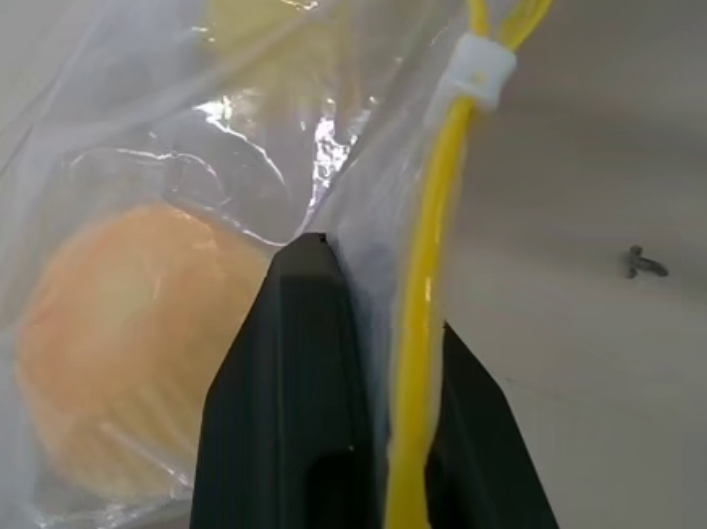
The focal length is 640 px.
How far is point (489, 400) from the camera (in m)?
0.067
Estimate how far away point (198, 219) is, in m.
0.145
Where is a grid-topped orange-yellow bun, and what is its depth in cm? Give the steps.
Position in the image: (143, 300)
Edges: (76, 485), (174, 209)
Span in pixels = sqrt((174 - 76)**2 + (485 - 209)**2) = 293 px
Actual span ~ 6.2 cm
Distance from the camera = focal length * actual span / span in pixels = 640 * 6.2 / 293 = 13.5 cm
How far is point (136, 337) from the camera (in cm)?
13.4
